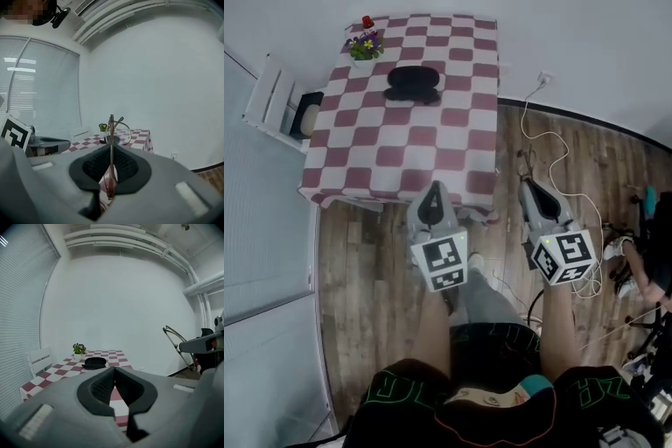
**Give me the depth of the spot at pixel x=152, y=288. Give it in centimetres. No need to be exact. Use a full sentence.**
The distance from the camera to the spot at pixel x=152, y=288 comes out to 88 cm.

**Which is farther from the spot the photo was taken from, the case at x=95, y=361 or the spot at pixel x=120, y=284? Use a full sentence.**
When the case at x=95, y=361 and the spot at pixel x=120, y=284 are compared by camera distance, the farther is the spot at pixel x=120, y=284.

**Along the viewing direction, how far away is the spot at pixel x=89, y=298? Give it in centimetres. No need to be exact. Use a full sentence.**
The estimated depth of the spot at pixel x=89, y=298 from the camera is 85 cm.

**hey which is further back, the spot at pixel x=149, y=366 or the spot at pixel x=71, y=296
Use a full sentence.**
Ranking the spot at pixel x=149, y=366 and the spot at pixel x=71, y=296 by depth, the farther comes out as the spot at pixel x=149, y=366.

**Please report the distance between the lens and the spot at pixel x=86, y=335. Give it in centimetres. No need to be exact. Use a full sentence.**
In this image, the depth of the spot at pixel x=86, y=335 is roughly 88 cm.

